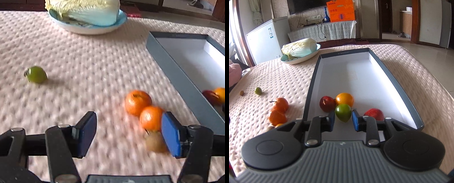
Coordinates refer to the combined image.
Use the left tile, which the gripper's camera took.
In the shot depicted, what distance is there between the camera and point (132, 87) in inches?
13.86

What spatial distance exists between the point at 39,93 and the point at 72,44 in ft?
0.543

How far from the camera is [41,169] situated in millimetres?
215

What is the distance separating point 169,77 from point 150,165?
0.625 ft

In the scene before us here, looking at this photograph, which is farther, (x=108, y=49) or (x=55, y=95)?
(x=108, y=49)

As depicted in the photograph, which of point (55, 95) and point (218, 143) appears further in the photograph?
point (55, 95)

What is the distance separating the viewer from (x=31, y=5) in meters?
1.676

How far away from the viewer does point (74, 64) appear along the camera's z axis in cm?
38.3

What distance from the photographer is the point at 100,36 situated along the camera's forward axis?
1.597 ft

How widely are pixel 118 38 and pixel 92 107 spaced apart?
23.9cm

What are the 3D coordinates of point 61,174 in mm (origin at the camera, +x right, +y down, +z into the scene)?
(-17, 28, 67)

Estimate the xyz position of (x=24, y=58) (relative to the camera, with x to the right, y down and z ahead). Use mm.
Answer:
(-167, -59, 376)

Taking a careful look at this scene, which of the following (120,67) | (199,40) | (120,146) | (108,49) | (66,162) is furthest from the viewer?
(199,40)

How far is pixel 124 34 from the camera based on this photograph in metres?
0.514

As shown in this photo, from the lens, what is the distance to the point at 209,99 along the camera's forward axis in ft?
1.016

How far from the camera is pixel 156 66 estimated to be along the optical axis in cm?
41.4

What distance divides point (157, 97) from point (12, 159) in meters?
0.292

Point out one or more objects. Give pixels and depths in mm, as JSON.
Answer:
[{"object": "blue-white bowl", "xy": [84, 27], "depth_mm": 453}, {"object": "green fruit", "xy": [36, 74], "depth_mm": 316}, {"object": "napa cabbage", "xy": [82, 4], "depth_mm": 475}]
